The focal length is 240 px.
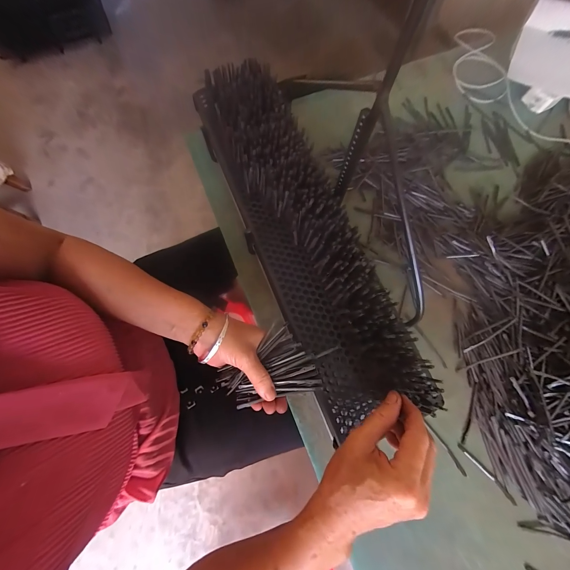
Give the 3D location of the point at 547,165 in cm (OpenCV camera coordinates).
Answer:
(53.7, -24.3, 49.3)

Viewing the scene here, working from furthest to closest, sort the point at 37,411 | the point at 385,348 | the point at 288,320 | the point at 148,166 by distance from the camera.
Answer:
the point at 148,166 → the point at 288,320 → the point at 385,348 → the point at 37,411

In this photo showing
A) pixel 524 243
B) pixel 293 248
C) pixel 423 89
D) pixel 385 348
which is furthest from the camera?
pixel 423 89

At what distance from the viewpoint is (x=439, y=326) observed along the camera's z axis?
40.3cm

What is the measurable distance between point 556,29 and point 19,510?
1.11 meters

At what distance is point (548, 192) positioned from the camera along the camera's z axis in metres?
0.46

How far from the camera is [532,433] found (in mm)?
344

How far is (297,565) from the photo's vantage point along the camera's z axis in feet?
0.64

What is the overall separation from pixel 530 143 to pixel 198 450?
876 millimetres

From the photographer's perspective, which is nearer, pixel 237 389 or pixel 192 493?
pixel 237 389

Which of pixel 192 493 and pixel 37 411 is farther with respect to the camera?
pixel 192 493

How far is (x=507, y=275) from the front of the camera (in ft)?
1.34

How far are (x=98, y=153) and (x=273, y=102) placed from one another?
135.2 cm

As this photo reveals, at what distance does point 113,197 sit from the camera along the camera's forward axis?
47.85 inches

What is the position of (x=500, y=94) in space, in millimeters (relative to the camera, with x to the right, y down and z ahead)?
(490, -433, 550)

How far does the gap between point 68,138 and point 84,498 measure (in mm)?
1757

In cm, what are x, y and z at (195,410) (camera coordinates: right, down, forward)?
(-14.3, 20.0, 38.5)

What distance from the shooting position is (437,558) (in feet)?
1.04

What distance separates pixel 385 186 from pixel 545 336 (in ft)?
1.17

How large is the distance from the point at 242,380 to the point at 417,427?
17.9 centimetres

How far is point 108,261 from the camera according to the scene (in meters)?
0.29

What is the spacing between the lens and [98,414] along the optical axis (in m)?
0.22

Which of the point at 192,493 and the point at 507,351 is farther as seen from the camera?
the point at 192,493
